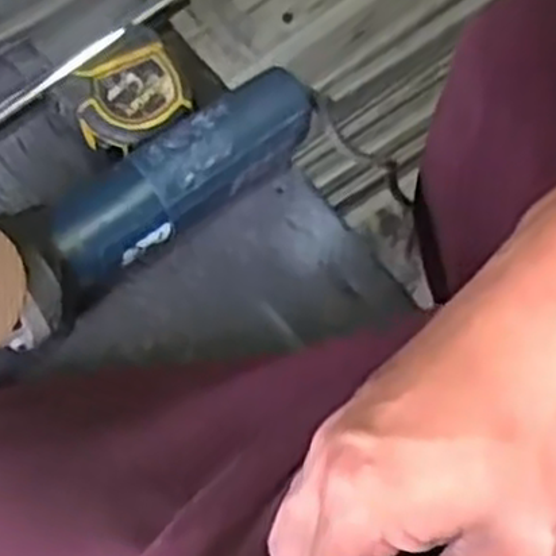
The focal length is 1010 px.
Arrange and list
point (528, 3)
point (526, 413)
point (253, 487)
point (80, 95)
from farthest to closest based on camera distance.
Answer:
point (528, 3), point (80, 95), point (253, 487), point (526, 413)

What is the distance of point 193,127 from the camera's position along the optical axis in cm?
62.2

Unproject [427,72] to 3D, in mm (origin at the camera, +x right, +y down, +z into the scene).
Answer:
(164, -228, 1154)

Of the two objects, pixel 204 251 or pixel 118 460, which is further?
pixel 204 251

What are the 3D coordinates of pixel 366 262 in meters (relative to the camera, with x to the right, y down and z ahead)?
(0.057, -0.010, 0.667)

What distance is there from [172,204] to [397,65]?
59.8cm

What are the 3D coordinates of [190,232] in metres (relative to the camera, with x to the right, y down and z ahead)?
(-0.059, -0.030, 0.674)

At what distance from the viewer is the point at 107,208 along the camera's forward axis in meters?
0.60

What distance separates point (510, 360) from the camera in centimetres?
30.1

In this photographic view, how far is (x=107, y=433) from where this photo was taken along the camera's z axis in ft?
1.66

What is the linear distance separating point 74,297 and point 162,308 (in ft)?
0.21

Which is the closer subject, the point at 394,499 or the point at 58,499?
the point at 394,499

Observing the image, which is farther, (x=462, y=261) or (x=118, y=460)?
(x=462, y=261)

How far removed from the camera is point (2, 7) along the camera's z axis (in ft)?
2.33

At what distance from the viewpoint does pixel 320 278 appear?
0.66 meters

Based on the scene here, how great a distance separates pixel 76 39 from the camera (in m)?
0.71

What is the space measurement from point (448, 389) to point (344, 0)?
944 millimetres

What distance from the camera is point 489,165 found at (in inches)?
28.78

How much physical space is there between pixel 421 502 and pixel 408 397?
32 mm

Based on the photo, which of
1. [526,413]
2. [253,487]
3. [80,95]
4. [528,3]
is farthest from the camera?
[528,3]

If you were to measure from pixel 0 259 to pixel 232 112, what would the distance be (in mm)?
173

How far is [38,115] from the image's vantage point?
67.6 cm

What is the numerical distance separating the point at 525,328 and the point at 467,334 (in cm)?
1.8
